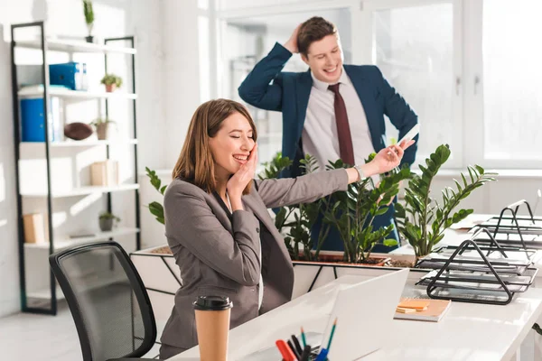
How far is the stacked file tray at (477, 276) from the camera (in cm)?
188.2
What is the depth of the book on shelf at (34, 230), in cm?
460.5
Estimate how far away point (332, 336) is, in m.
1.10
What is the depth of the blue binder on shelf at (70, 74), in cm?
466.0
